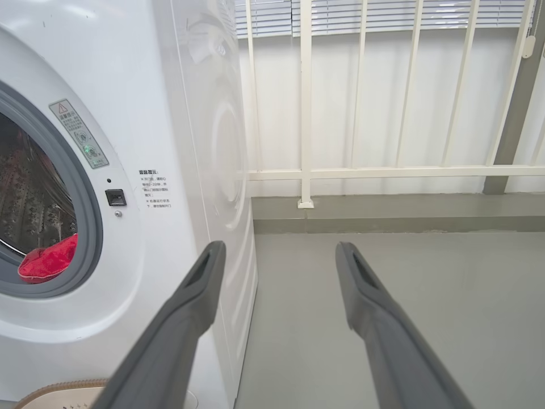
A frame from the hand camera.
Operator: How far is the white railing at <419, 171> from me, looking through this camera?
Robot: Around 49.4in
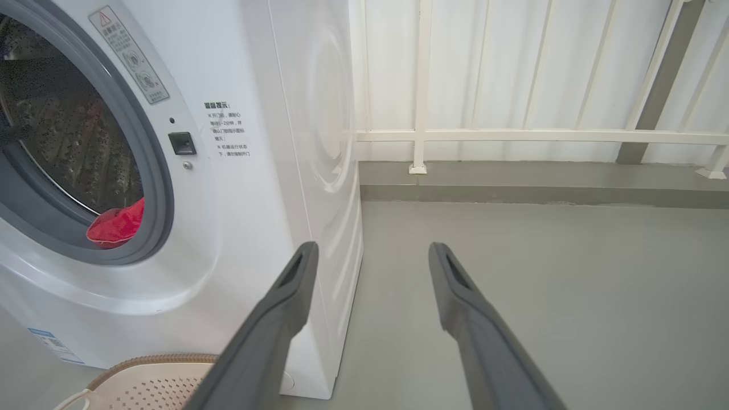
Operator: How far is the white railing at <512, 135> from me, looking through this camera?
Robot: Around 43.8in
